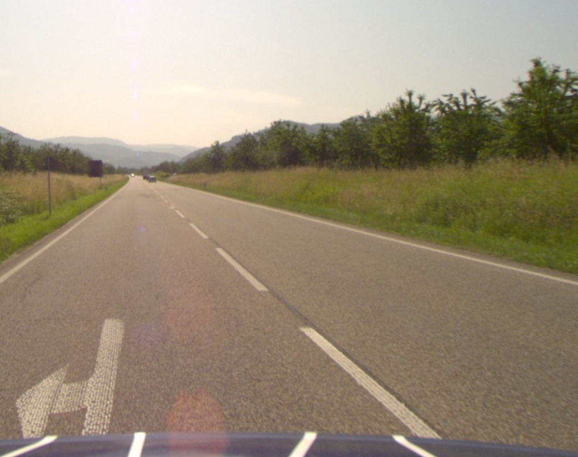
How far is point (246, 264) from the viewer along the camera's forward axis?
9.77m

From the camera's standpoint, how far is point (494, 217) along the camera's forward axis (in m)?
13.8

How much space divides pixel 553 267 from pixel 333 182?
1666cm

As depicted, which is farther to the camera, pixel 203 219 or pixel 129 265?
pixel 203 219

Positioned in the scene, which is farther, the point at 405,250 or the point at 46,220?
the point at 46,220

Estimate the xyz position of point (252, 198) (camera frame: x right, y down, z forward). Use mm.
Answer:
(-2452, -1788, 30507)

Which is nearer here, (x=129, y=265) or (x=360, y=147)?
(x=129, y=265)

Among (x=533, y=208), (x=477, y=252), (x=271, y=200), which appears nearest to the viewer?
(x=477, y=252)

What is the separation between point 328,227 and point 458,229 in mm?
3276

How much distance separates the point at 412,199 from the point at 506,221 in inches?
184

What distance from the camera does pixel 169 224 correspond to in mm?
17079

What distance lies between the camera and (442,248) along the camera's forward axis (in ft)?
39.1

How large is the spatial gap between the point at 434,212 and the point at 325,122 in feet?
159

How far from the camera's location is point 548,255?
9.96 meters

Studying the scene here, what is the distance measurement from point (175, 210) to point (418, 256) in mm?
14876

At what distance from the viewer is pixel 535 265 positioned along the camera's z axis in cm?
986

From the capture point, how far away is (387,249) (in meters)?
11.9

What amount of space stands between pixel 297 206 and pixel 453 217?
930cm

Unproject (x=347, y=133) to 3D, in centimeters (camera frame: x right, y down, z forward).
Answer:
(573, -1105, 6159)

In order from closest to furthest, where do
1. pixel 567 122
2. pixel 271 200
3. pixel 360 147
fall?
pixel 271 200
pixel 567 122
pixel 360 147

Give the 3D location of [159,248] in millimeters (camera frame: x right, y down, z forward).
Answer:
(-3101, 507, 11620)

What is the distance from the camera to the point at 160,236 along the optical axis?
45.2ft

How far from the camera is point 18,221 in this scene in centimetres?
1729
